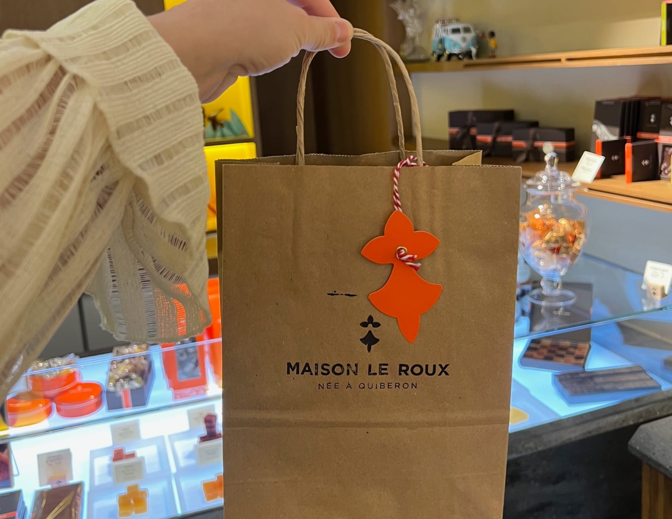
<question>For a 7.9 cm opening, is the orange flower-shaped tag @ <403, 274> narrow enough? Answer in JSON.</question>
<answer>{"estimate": true}</answer>
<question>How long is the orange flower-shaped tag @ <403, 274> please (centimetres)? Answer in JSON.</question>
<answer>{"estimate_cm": 9.5}</answer>
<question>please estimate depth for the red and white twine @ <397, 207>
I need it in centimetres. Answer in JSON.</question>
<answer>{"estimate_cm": 65.3}</answer>
